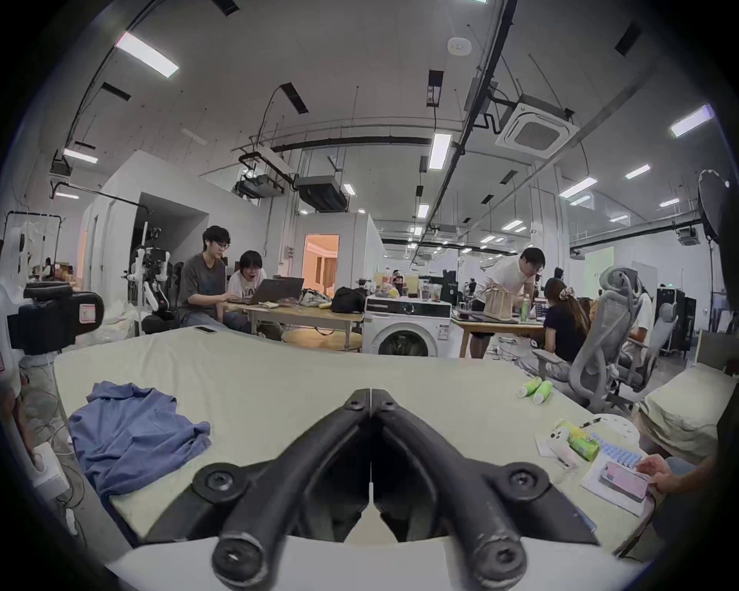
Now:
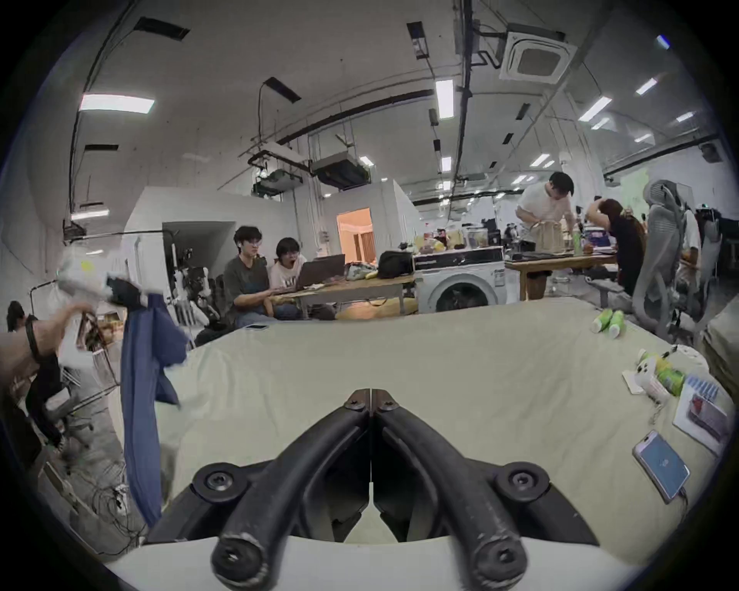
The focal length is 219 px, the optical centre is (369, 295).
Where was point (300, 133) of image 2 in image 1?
[295, 146]
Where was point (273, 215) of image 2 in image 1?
[245, 217]
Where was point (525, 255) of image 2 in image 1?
[472, 315]
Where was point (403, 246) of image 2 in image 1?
[362, 281]
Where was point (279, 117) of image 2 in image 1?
[282, 123]
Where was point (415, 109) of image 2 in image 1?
[408, 152]
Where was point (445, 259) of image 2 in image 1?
[396, 306]
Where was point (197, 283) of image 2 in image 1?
[156, 265]
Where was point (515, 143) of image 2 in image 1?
[493, 205]
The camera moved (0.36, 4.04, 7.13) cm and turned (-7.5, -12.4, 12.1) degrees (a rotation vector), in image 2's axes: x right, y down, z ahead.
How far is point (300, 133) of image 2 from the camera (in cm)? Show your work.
Same point in image 1: (295, 146)
Lens distortion: too large to triangulate
Depth by eye ≈ 349.3 cm
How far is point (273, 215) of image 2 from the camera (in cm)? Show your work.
Same point in image 1: (245, 217)
Lens distortion: too large to triangulate
Depth by eye ≈ 559.1 cm
